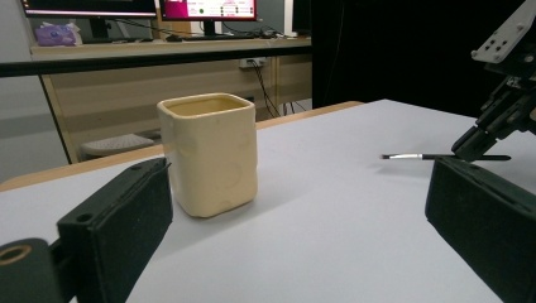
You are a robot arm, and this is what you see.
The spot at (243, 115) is 103mm above the tabletop.
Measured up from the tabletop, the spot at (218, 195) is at 26mm.
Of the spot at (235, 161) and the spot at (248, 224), the spot at (235, 161) is higher.
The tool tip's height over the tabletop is 124mm.
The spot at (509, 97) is 101mm above the tabletop.
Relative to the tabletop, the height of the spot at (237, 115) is 104mm.
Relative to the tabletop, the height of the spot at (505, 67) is 135mm.
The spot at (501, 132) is 68mm above the tabletop.
